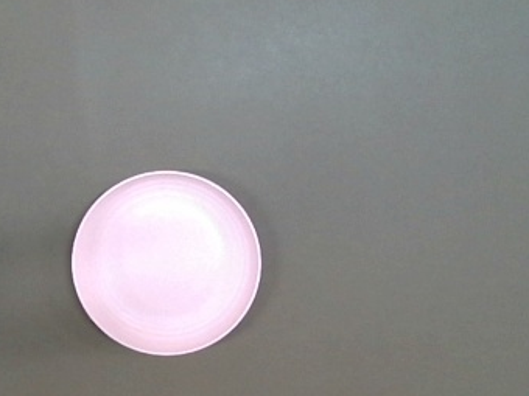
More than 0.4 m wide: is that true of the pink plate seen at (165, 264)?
no
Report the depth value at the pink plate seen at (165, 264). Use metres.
approximately 0.645 m
